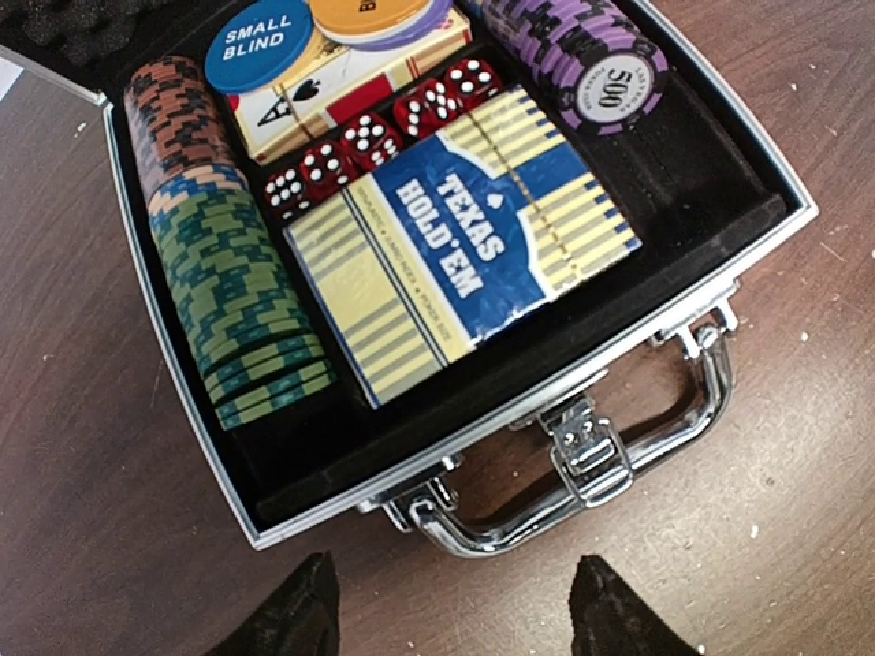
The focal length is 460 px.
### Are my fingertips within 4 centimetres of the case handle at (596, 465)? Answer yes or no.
no

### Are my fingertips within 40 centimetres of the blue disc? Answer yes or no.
yes

